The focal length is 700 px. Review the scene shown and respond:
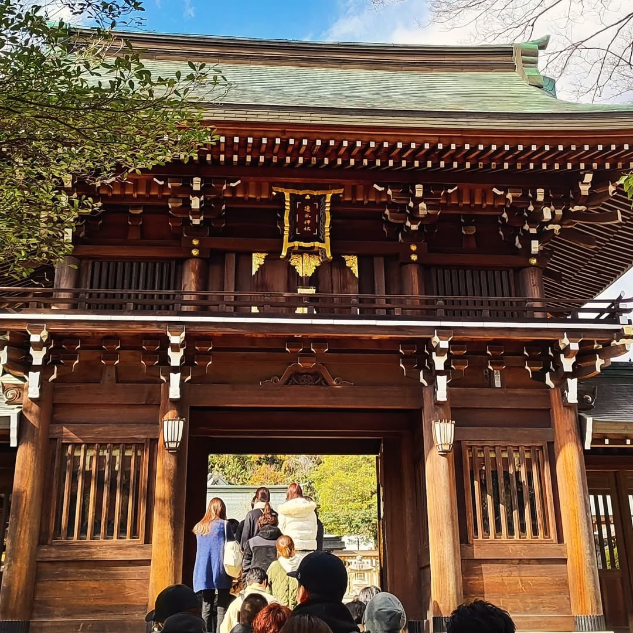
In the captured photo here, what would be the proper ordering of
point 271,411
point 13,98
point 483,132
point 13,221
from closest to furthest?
1. point 13,98
2. point 13,221
3. point 483,132
4. point 271,411

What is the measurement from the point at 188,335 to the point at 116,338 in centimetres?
103

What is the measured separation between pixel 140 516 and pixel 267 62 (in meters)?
10.7

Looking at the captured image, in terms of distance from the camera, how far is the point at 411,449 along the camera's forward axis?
11.5 meters

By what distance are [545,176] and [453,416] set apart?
12.8 feet

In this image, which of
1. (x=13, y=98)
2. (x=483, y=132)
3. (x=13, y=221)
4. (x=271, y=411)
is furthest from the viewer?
(x=271, y=411)

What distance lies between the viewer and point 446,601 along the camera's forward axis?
30.1ft

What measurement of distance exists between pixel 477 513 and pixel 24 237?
697 cm

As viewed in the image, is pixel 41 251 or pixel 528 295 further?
pixel 528 295

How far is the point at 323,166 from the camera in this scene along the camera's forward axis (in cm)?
1036

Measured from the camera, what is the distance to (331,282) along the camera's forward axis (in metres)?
10.8

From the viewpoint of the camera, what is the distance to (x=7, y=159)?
652cm

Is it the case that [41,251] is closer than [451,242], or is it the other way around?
[41,251]

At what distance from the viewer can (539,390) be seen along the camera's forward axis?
10539mm

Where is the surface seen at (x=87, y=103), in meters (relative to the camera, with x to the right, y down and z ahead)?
(-2.06, -1.91, 6.28)

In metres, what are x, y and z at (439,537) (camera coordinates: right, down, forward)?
(1.66, 2.98, 9.43)

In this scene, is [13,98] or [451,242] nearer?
[13,98]

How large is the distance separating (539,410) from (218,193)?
5788 millimetres

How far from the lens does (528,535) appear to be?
32.5ft

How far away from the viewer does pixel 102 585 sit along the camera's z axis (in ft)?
30.0

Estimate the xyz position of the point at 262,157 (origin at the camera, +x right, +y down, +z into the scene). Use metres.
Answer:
(-0.76, -2.26, 9.96)

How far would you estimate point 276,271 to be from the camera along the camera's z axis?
35.5 ft

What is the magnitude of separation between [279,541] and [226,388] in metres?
3.45
